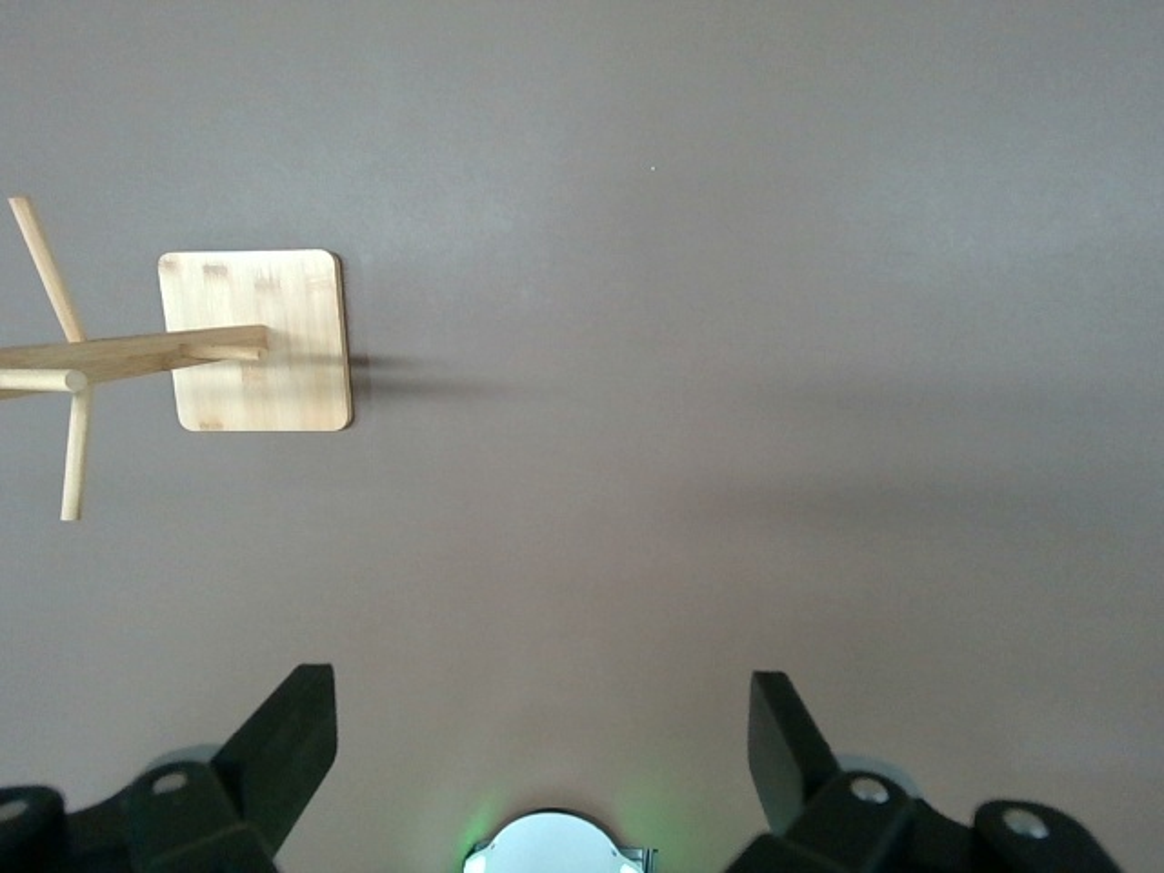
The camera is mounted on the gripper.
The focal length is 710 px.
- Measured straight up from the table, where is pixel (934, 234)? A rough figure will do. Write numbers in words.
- Zero centimetres.
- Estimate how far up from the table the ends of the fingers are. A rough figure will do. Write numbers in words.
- Forty-eight centimetres.
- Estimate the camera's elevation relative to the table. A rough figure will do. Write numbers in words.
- Sixty-three centimetres.
